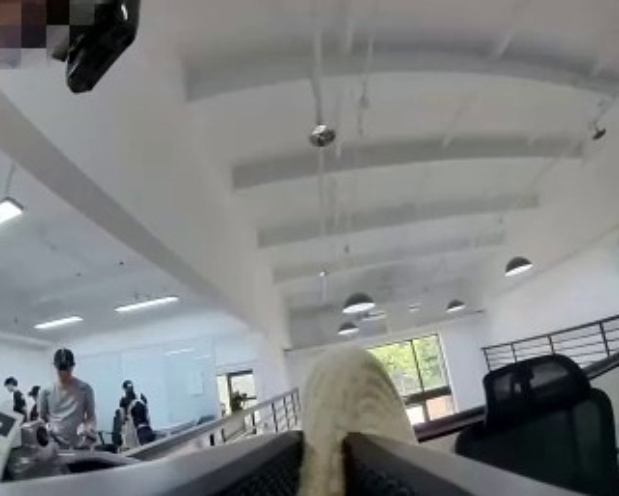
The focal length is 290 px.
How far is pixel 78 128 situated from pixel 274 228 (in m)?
3.888

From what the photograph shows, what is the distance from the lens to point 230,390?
507.7 cm

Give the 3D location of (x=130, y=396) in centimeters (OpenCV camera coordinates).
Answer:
(-297.5, 230.3, 396.7)

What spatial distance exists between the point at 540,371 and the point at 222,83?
2798mm

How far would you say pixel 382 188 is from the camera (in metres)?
4.411

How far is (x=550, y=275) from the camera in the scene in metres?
4.821

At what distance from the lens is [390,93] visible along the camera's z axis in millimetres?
2886

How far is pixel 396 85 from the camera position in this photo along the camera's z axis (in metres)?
2.802

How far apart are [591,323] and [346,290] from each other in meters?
4.933

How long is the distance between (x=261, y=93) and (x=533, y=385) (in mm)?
2955

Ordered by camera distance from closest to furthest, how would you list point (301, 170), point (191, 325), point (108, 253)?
point (301, 170) → point (108, 253) → point (191, 325)

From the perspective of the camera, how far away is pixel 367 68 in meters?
2.315

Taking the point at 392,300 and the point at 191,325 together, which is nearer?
the point at 191,325

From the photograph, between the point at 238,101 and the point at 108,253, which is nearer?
the point at 238,101

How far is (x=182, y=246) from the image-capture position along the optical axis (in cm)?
205.3

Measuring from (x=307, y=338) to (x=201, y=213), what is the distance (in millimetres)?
4343

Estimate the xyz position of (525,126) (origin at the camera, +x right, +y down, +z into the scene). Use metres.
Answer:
(2.949, -1.809, 3.426)

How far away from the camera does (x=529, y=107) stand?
10.140 ft

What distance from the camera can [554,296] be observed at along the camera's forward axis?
4.690 meters

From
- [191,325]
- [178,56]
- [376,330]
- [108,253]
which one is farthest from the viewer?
[376,330]

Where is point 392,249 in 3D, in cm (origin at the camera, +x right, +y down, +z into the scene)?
(170.0, 1.5, 587.8)

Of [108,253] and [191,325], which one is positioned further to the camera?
[191,325]

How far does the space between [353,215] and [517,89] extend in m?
3.041
